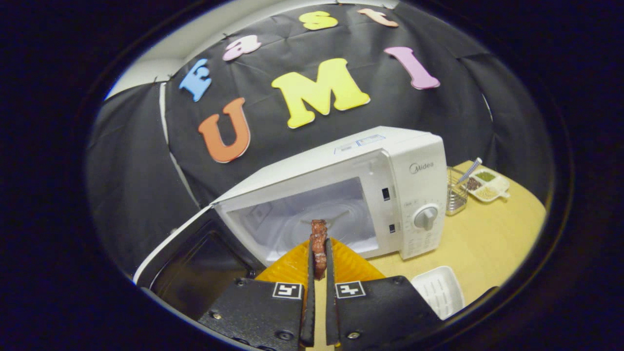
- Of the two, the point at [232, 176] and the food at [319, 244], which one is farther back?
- The point at [232, 176]
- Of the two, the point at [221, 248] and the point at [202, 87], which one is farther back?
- The point at [202, 87]
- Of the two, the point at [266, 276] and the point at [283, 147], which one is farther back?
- The point at [283, 147]
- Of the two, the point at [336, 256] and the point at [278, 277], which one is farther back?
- The point at [336, 256]
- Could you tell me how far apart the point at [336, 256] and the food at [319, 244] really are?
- 0.9 in
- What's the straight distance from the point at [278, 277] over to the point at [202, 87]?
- 37.5 in
